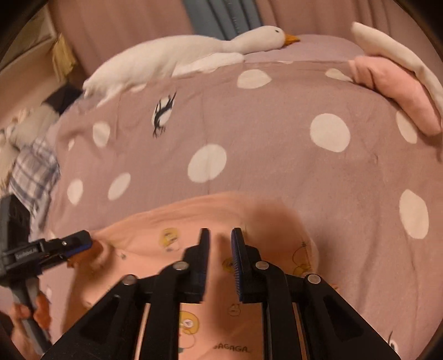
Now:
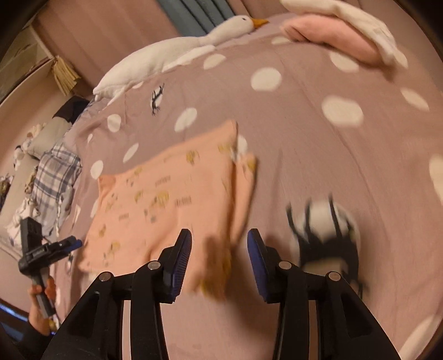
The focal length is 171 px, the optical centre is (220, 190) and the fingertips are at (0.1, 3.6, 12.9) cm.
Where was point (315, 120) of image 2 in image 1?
[388, 214]
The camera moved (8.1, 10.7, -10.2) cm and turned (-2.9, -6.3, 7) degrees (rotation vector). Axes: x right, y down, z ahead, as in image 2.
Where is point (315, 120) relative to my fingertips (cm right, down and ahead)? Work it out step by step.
Match in image 1: (388, 214)
Lens distortion: too large to triangulate
Depth ≈ 19.7 cm
Right of the camera ≈ 13.2 cm
Down from the camera ≈ -9.8 cm
Offset = (right, down, depth) − fingertips = (13.2, -9.8, 19.7) − (0.1, 3.6, 12.9) = (13.1, -13.4, 6.8) cm
If I closed now, would that point be between the fingertips? no
